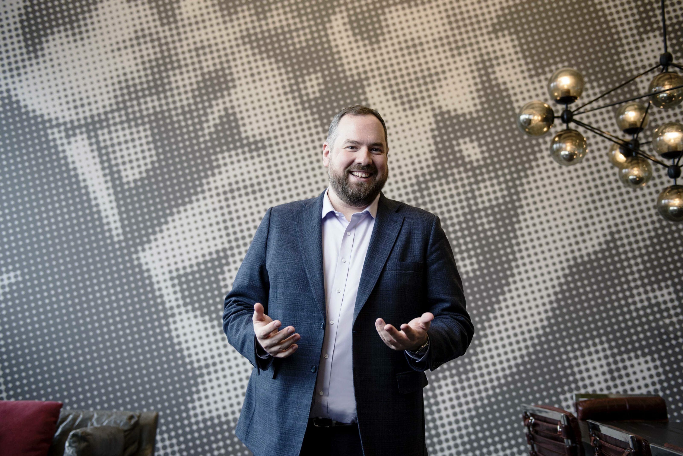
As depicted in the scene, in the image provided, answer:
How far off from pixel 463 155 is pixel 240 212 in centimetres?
217

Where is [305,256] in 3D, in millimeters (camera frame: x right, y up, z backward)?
(-138, -112, -2047)

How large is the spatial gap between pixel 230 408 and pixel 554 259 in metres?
3.25

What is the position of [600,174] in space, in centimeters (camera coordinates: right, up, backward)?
(247, 51, -499)

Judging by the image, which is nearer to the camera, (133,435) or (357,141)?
(357,141)

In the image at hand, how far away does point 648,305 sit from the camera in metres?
4.86

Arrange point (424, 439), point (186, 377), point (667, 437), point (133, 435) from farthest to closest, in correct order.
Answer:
1. point (186, 377)
2. point (133, 435)
3. point (667, 437)
4. point (424, 439)

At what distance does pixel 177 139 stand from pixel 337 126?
3211 mm

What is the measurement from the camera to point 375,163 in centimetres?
210

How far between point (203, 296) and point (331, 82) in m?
2.36

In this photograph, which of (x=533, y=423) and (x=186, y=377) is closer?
(x=533, y=423)

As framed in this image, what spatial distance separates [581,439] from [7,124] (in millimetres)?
5413

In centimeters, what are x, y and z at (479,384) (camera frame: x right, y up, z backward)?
(126, -142, -477)

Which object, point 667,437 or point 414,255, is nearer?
point 414,255

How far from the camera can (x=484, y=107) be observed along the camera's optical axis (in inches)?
199

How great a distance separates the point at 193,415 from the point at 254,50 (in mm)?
3451

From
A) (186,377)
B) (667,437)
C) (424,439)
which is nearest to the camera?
(424,439)

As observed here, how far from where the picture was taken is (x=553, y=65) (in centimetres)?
510

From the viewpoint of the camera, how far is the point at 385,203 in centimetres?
222

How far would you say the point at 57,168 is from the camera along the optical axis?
4949 millimetres

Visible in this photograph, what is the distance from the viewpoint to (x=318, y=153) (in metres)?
4.98

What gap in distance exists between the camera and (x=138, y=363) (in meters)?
4.74

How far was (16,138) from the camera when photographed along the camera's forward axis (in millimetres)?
4969
